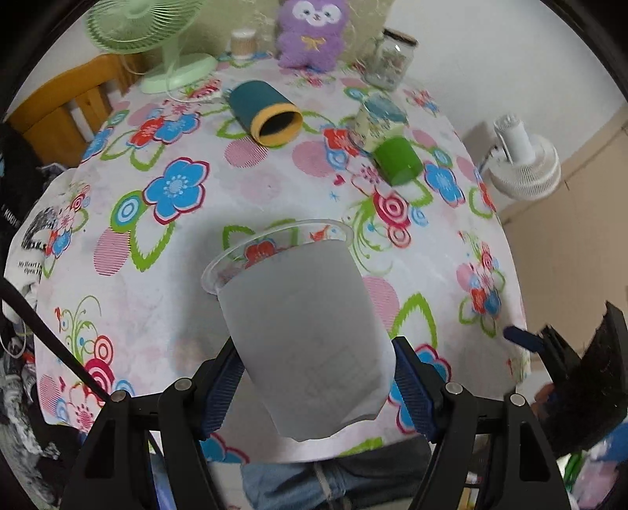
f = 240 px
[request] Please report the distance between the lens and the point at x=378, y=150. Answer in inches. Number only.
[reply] 11
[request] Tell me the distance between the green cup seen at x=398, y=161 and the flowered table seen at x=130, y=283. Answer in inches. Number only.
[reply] 13
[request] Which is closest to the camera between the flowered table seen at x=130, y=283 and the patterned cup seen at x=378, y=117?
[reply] flowered table
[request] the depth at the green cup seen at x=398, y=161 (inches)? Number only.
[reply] 10
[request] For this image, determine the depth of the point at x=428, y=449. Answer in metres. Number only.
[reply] 0.31
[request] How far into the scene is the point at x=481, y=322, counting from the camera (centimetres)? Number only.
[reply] 25
